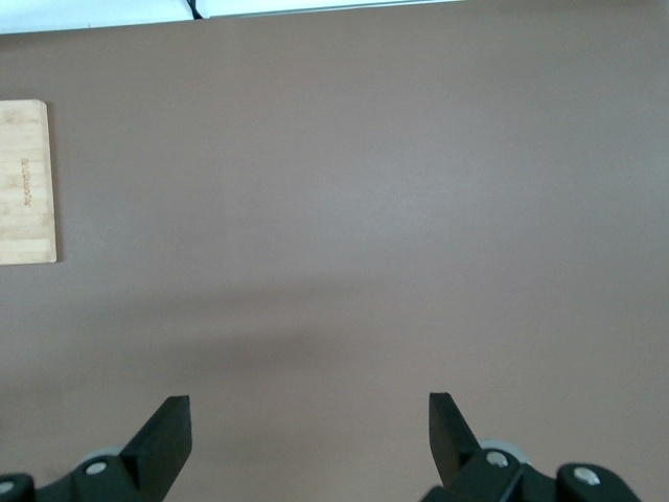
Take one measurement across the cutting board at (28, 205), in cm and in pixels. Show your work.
Physical size ≈ 23.8 cm
Edge pixels: (28, 100), (28, 263)
Size in the image = 263 - 100 = 163 px
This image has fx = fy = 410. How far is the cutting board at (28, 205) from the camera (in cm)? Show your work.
Distance from the camera = focal length × physical size / size in the image = 410 × 23.8 / 163 = 59.9 cm
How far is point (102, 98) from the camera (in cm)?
60.0
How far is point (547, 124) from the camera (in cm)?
59.9
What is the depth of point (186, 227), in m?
0.61
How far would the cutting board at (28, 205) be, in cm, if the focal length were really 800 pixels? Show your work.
Distance from the camera = focal length × physical size / size in the image = 800 × 23.8 / 163 = 116.8 cm
